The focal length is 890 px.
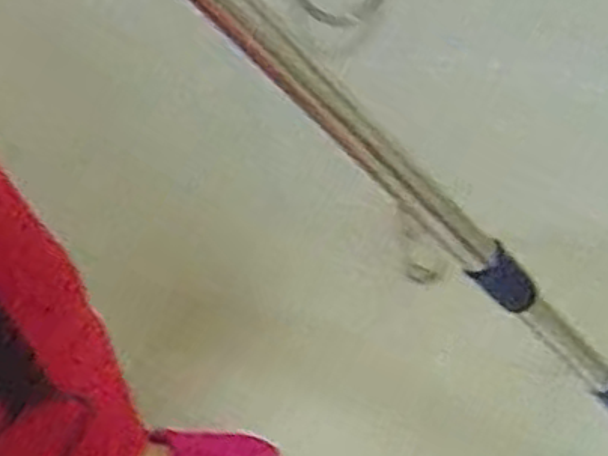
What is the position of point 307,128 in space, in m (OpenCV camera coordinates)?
(0.013, -0.144, 1.364)

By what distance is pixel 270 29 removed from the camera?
1.480 ft

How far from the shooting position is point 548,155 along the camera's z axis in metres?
1.32

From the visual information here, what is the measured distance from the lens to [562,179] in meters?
1.32

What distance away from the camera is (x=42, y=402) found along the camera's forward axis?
22.09 inches

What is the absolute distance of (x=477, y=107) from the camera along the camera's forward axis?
1336 mm

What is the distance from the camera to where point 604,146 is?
1.28 metres

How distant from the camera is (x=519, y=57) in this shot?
1290 millimetres

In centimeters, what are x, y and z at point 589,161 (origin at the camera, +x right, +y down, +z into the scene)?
(42.9, -10.3, 130.0)

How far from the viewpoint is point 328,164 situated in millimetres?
1365

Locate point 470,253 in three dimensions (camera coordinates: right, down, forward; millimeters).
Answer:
(102, 15, 537)

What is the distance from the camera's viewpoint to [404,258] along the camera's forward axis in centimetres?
132.3
